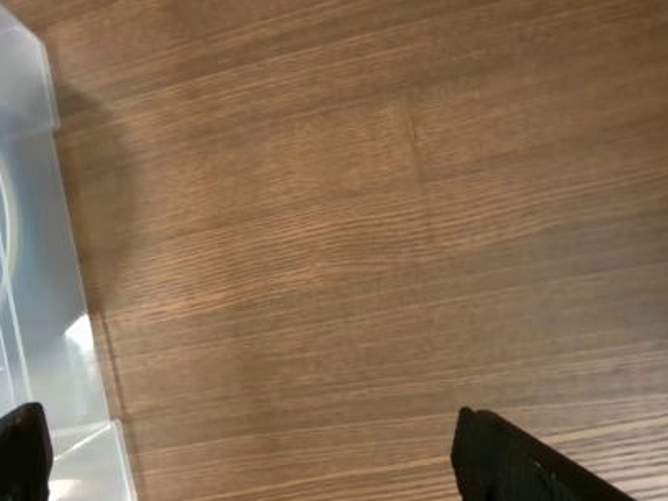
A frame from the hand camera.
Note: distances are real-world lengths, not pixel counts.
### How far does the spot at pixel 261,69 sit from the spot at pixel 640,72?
228 millimetres

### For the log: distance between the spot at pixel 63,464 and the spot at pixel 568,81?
367 millimetres

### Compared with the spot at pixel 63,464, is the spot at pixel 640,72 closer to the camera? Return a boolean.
false

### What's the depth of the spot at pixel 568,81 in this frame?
335 millimetres

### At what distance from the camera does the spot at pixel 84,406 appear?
316 millimetres

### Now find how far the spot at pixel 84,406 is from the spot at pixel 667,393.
347 millimetres

